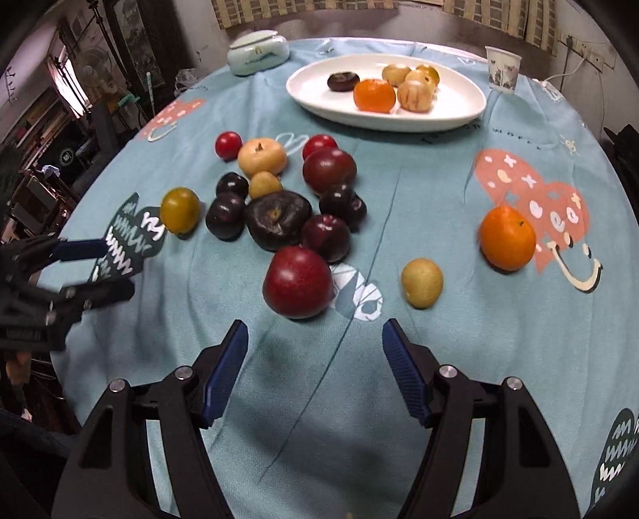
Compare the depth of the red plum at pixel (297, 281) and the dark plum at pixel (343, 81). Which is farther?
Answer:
the dark plum
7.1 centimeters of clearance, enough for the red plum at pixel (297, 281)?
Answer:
yes
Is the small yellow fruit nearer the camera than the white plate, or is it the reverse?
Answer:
the small yellow fruit
